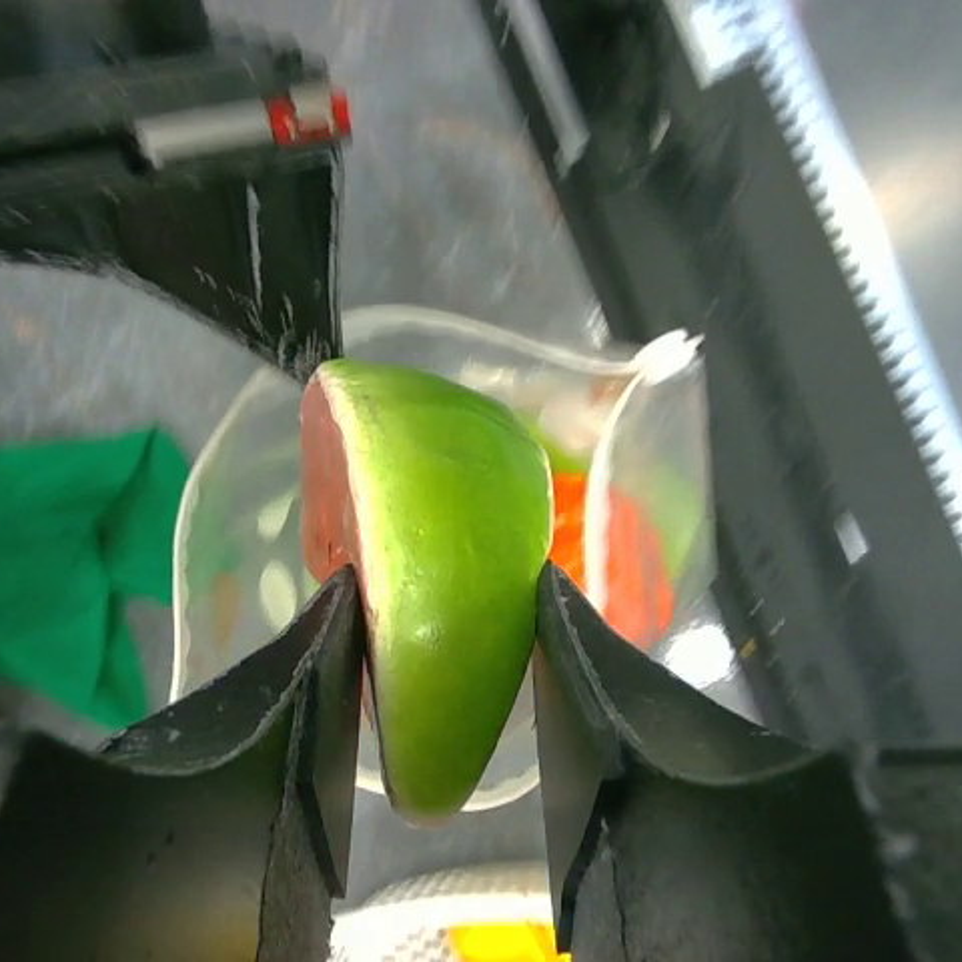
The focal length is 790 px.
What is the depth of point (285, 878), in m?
0.076
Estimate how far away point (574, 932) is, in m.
0.101
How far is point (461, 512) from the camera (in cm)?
13.2
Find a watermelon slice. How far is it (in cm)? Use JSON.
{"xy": [423, 475], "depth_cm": 13.3}
